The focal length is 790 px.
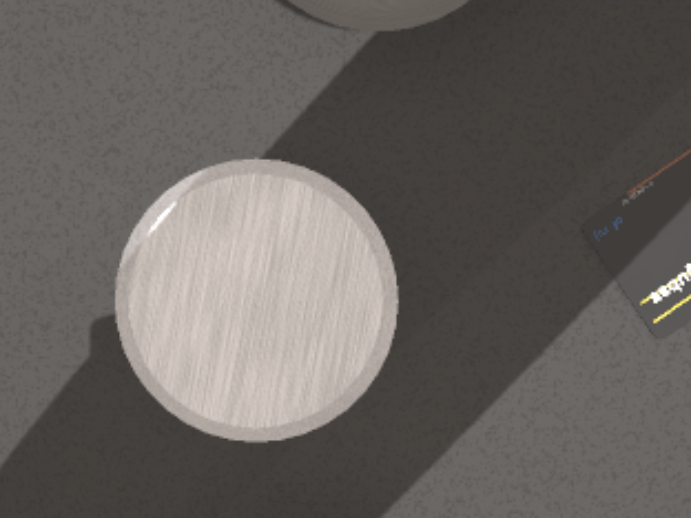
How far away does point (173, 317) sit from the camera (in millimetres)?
178

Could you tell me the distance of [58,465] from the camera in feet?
0.962

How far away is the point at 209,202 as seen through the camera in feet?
0.588

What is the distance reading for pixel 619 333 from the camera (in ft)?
1.014

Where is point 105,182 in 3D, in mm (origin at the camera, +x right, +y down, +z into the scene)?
(-92, -29, 298)

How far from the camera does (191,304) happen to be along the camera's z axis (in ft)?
0.585

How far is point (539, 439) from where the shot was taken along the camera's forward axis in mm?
306

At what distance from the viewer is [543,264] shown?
0.308 meters

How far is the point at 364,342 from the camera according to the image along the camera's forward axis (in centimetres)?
18.1

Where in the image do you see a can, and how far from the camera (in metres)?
(255,299), 0.179 metres

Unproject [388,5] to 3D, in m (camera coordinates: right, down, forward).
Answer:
(0.014, -0.086, 0.280)
